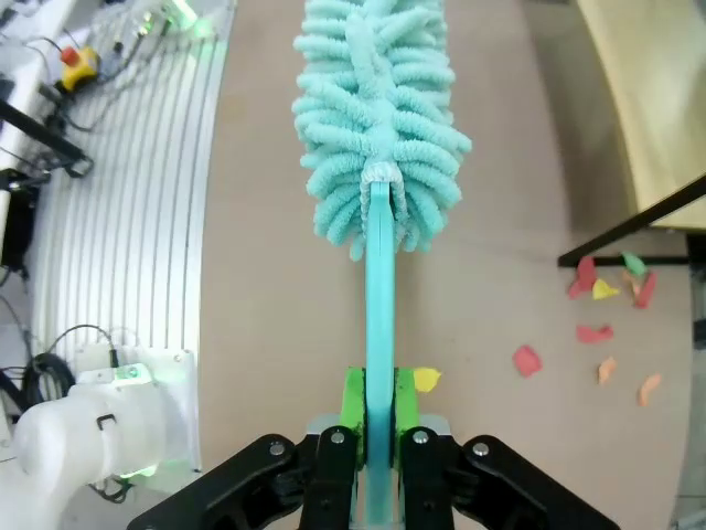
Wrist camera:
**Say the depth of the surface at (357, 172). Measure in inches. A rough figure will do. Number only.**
5

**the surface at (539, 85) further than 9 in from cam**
Yes.

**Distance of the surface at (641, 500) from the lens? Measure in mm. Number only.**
332

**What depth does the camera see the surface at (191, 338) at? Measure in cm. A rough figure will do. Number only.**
56

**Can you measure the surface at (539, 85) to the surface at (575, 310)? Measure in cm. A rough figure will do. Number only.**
28

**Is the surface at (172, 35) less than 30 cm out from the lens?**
No.

